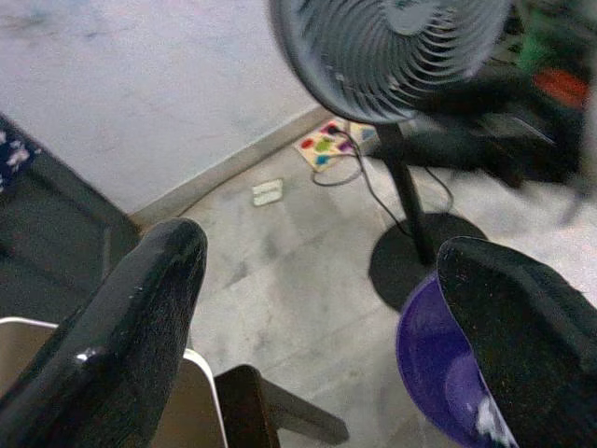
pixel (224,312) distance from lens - 1.045 metres
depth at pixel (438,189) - 1.014 metres
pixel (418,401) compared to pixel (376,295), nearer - pixel (418,401)
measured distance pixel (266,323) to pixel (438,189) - 0.575 metres
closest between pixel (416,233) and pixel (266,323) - pixel (416,233)
